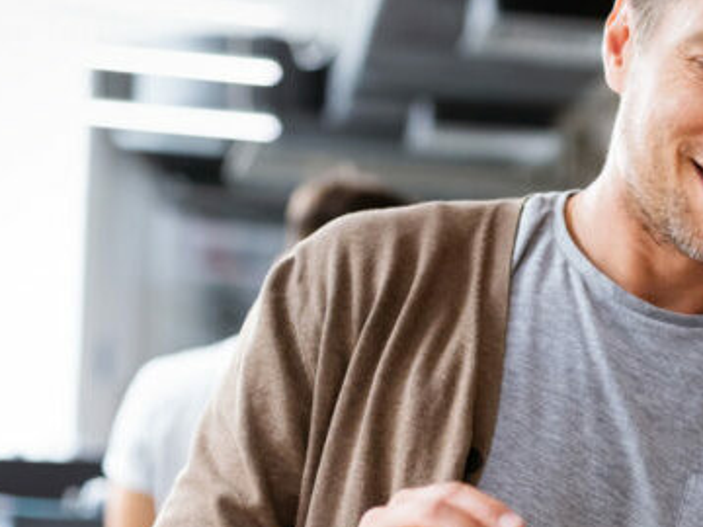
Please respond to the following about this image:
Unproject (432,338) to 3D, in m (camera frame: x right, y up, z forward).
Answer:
(0.07, -0.07, 1.55)

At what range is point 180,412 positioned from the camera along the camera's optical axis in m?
3.30

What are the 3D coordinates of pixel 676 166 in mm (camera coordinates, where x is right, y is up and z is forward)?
(276, 83, 1504)

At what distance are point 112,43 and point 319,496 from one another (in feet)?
30.4

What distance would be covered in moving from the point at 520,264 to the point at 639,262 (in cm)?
11

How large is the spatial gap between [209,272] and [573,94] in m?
10.8

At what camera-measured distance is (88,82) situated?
37.8 feet

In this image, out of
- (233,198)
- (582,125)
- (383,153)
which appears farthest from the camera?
(233,198)

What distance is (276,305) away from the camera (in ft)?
5.17

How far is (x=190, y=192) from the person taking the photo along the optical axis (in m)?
16.8

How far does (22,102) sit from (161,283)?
18.9 feet

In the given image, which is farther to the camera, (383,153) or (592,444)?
(383,153)

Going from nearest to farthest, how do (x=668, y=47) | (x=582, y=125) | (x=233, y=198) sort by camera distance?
(x=668, y=47) → (x=582, y=125) → (x=233, y=198)

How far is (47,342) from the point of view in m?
13.7

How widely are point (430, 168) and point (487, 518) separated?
40.7ft

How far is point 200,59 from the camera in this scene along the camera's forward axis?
27.1 feet

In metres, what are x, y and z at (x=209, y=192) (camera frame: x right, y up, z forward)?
(-1.27, 0.65, 16.83)

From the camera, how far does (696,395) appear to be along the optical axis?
5.08ft

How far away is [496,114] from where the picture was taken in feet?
31.0

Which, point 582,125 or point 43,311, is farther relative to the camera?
point 43,311

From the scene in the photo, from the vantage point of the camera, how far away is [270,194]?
1686 centimetres

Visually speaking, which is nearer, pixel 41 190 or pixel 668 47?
pixel 668 47

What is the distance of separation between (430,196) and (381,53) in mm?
7385
